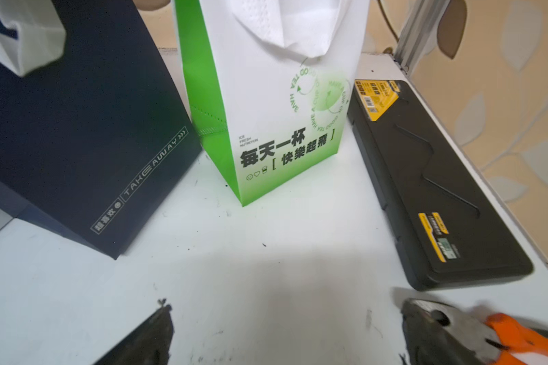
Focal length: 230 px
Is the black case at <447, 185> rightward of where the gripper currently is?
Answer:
Yes.
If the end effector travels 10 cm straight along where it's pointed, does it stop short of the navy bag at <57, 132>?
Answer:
No.
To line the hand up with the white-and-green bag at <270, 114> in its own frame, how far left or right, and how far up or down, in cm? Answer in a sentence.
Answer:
The in-plane displacement from the gripper axis to the white-and-green bag at <270, 114> amounts to 1.1 cm left and 6.0 cm up.
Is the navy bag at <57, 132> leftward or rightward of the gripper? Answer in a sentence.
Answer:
Relative to the gripper, the navy bag at <57, 132> is on the left.
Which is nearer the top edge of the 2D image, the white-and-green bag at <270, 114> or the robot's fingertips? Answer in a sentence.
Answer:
The white-and-green bag at <270, 114> is nearer the top of the 2D image than the robot's fingertips.
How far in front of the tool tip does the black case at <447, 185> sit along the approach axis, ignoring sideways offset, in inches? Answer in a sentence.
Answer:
The forward offset of the black case at <447, 185> from the gripper's fingertips along the tool axis is 5.1 in.
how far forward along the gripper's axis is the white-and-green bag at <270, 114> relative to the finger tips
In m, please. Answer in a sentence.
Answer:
The forward distance from the fingertips along the tool axis to the white-and-green bag at <270, 114> is 0.106 m.
